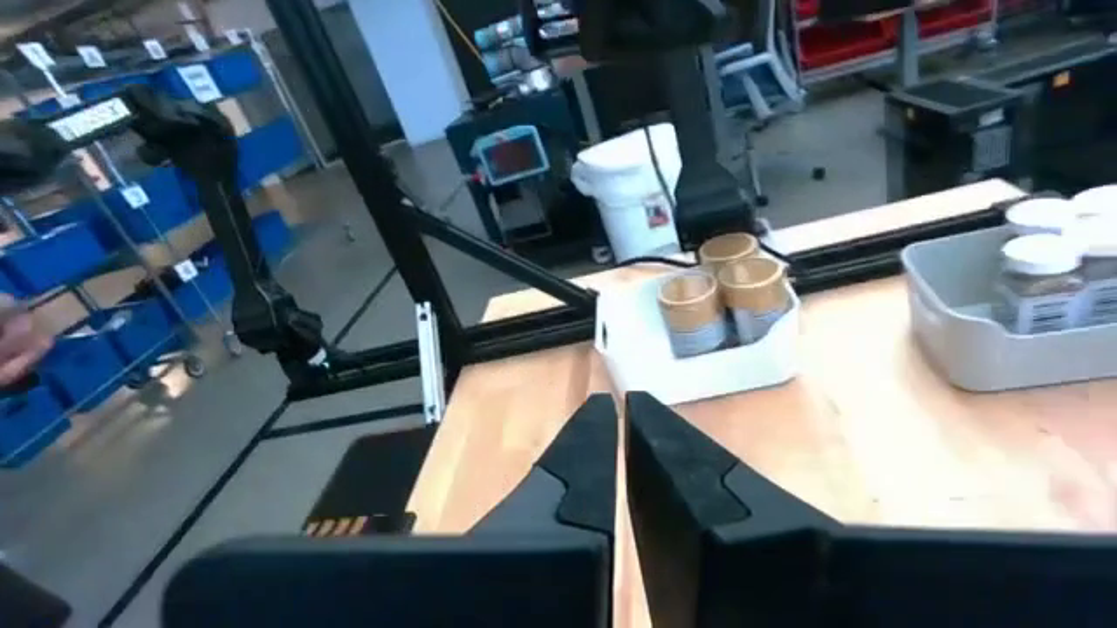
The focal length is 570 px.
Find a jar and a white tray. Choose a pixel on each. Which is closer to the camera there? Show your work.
Jar: pixel (1041, 285), depth ≈ 42.7 cm
White tray: pixel (751, 367), depth ≈ 54.3 cm
Comparison: 42.7 < 54.3
Answer: jar
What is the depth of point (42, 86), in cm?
285.9
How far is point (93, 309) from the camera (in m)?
3.158
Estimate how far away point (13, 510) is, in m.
2.732
